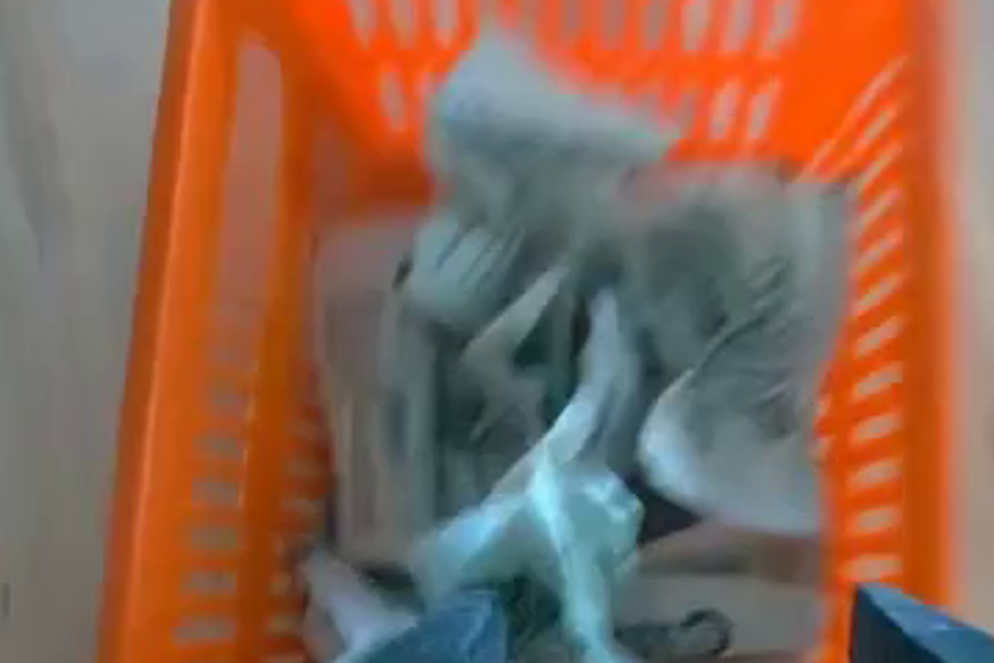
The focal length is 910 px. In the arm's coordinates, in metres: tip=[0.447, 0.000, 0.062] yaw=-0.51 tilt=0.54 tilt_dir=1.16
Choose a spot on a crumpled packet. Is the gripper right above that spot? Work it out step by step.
Crumpled packet: at (559, 550)
Going straight down, the gripper lands at: (680, 619)
Offset right in the picture ≈ -0.018 m
Offset up in the picture ≈ 0.009 m
Picture right, in the arm's axes = (cos(yaw), sin(yaw)) = (cos(-0.51), sin(-0.51)) = (0.873, -0.488)
Picture up, in the arm's axes = (-sin(yaw), cos(yaw)) = (0.488, 0.873)
Move = offset right × picture right + offset up × picture up = -0.018 × (0.873, -0.488) + 0.009 × (0.488, 0.873) = (-0.011, 0.017) m
Target = tip + move = (0.447, 0.000) + (-0.011, 0.017) = (0.436, 0.017) m
Length of the move = √((-0.011)² + 0.017²) = 0.02025 m
Lined up (within 0.02 m)? 0.02025 ≥ 0.02, so no
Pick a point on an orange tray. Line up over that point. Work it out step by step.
Orange tray: at (540, 378)
Going straight down, the gripper lands at: (680, 619)
Offset right in the picture ≈ -0.023 m
Offset up in the picture ≈ 0.040 m
Picture right, in the arm's axes = (cos(yaw), sin(yaw)) = (cos(-0.51), sin(-0.51)) = (0.873, -0.488)
Picture up, in the arm's axes = (-sin(yaw), cos(yaw)) = (0.488, 0.873)
Move = offset right × picture right + offset up × picture up = -0.023 × (0.873, -0.488) + 0.040 × (0.488, 0.873) = (-0.001, 0.046) m
Target = tip + move = (0.447, 0.000) + (-0.001, 0.046) = (0.446, 0.046) m
Length of the move = √((-0.001)² + 0.046²) = 0.046 m
Lined up already (within 0.02 m)? 0.046 ≥ 0.02, so no
